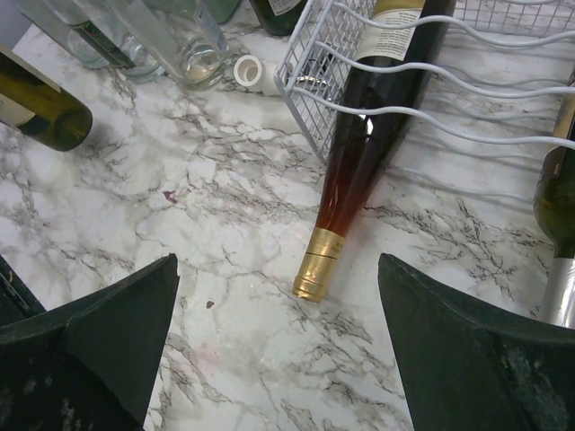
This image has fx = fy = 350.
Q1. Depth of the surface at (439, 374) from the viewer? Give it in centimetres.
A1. About 8.9 centimetres.

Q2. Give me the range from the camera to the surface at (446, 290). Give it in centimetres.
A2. The surface at (446, 290) sits about 10.1 centimetres away.

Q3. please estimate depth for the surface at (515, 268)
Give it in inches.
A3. 11.7 inches, roughly.

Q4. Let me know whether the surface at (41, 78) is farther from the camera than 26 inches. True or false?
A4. False.

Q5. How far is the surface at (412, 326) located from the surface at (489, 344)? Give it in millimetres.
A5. Just about 43 millimetres.

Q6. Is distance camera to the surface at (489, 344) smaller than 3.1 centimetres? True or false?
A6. False.

